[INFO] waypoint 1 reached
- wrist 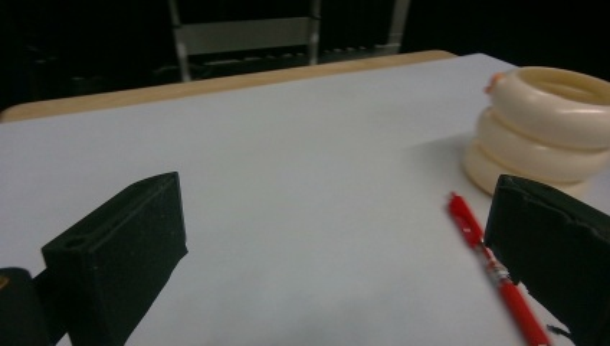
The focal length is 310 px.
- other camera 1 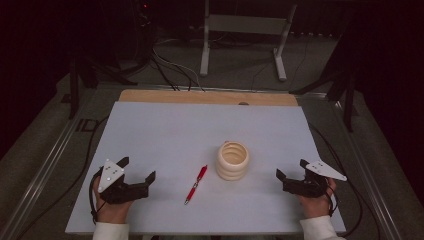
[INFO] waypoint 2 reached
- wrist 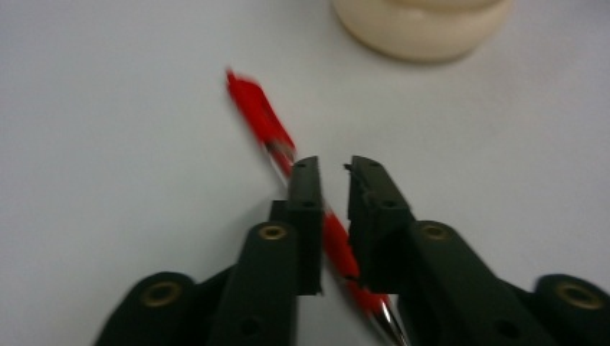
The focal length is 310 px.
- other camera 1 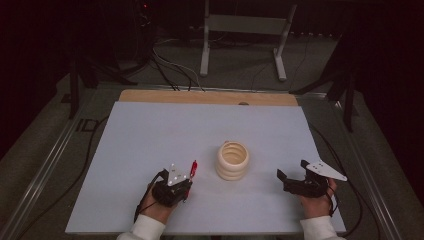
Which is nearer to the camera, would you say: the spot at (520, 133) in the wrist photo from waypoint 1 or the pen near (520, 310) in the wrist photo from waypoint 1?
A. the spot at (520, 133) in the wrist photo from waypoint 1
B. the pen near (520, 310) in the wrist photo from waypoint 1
B.
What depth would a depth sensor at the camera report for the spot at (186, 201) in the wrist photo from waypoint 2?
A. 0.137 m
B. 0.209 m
A.
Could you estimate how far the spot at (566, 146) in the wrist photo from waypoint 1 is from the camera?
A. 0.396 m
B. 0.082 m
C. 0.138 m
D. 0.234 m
D.
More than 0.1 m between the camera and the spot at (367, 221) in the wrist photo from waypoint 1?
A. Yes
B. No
A.
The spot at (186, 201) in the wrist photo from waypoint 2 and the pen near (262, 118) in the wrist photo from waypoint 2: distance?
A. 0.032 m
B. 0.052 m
B.
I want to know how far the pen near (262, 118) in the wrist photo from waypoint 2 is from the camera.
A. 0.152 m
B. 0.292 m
A.
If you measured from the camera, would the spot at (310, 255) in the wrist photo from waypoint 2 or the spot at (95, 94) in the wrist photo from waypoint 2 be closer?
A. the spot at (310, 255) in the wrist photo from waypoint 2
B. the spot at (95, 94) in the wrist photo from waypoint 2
A.
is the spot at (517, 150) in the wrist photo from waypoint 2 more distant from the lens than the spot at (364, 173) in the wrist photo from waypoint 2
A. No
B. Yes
B.
